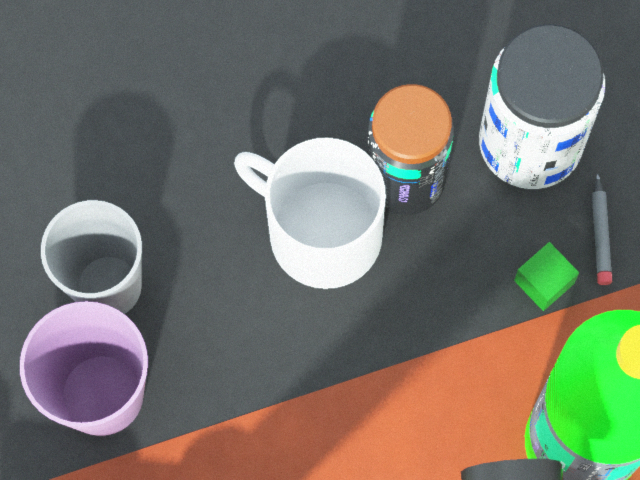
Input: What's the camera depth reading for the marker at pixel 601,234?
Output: About 1.50 m.
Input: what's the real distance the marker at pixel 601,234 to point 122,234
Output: About 0.37 m.
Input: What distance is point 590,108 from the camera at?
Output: That's 1.38 m.
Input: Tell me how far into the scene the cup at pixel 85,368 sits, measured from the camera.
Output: 1.48 m or so.
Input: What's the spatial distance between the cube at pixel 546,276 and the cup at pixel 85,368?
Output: That's roughly 0.36 m.
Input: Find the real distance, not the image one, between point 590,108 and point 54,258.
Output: Somewhere around 0.41 m.
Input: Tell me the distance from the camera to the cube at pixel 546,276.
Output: 1.47 m from the camera.
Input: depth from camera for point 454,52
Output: Around 1.55 m.
